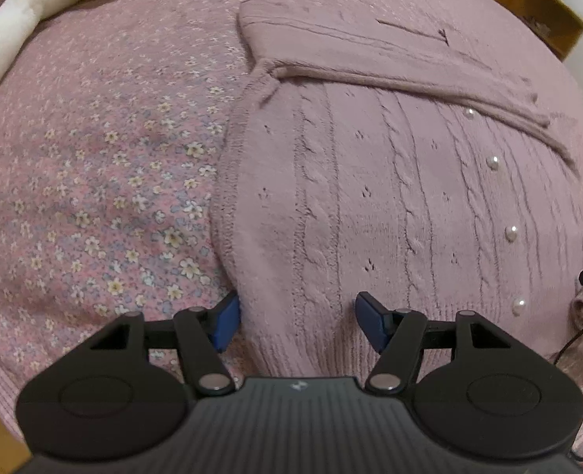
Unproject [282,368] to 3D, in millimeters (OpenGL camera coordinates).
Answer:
(-5, -67, -139)

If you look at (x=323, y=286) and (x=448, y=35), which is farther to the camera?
(x=448, y=35)

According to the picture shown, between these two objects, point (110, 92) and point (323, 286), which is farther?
point (110, 92)

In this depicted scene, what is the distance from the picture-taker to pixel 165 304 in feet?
0.48

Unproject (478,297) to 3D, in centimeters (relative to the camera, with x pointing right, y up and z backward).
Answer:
(12.9, -4.3, -16.9)

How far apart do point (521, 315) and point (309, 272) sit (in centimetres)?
17.1

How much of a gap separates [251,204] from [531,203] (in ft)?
0.86

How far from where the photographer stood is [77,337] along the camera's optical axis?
131mm

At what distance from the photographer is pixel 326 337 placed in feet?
0.49

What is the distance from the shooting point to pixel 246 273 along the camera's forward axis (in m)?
0.15

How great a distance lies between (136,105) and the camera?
19.9 centimetres

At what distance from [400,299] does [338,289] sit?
0.130 feet

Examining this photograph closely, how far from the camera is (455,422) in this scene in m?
0.04

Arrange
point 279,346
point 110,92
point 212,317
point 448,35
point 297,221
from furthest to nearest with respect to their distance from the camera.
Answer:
1. point 448,35
2. point 110,92
3. point 297,221
4. point 279,346
5. point 212,317

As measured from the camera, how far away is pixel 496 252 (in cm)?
18.3

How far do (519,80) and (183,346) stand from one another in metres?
0.59

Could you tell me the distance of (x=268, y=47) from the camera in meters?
0.22

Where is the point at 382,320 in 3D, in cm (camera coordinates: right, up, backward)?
(3.4, -3.1, -10.3)

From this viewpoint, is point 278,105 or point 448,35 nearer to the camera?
point 278,105

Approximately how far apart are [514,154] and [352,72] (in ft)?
0.67

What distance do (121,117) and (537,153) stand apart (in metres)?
0.46

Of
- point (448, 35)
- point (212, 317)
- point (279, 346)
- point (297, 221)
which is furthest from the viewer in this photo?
point (448, 35)

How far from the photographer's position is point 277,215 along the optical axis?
0.18m
